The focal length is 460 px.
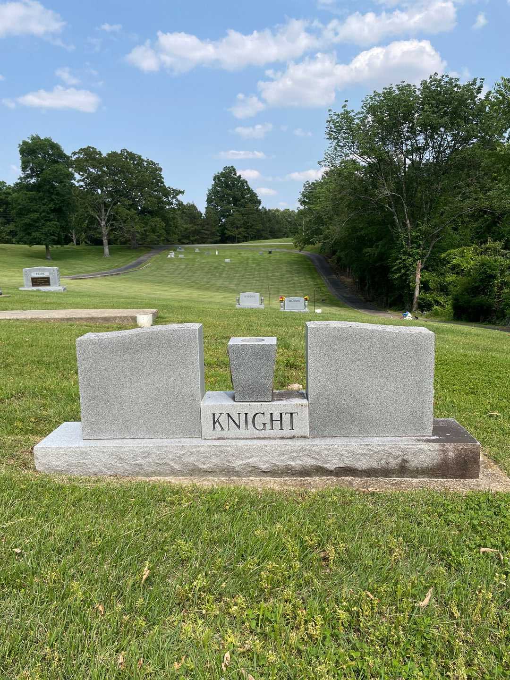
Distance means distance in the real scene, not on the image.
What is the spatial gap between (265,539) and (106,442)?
183 cm

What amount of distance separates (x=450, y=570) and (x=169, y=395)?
253 cm

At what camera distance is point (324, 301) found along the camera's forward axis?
3581 centimetres

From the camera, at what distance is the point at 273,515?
3.31 metres

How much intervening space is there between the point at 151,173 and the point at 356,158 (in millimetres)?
40449

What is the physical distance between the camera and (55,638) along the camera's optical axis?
2236 millimetres

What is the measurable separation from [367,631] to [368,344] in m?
2.29

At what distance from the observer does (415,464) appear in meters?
4.07

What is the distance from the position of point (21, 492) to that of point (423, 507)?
306cm

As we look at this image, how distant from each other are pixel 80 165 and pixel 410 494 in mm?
60335

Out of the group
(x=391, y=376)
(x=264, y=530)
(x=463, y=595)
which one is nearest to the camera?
(x=463, y=595)

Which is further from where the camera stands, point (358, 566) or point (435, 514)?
point (435, 514)

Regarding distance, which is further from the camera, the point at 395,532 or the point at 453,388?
the point at 453,388

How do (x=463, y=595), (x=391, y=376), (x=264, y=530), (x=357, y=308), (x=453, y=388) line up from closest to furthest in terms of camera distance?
(x=463, y=595)
(x=264, y=530)
(x=391, y=376)
(x=453, y=388)
(x=357, y=308)

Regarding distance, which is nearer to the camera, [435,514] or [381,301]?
[435,514]

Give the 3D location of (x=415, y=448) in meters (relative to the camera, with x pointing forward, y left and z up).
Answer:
(4.04, -1.40, -0.95)

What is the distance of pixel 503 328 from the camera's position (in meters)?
22.0

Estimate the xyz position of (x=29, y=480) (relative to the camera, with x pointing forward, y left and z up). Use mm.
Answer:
(3766, 1835, -1142)

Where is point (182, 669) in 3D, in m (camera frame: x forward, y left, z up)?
(2.13, 0.33, -1.52)

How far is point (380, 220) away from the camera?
33.5 m

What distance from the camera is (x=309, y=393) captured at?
13.6 feet

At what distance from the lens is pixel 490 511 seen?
3.46 m

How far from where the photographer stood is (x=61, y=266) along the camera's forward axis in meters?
47.2
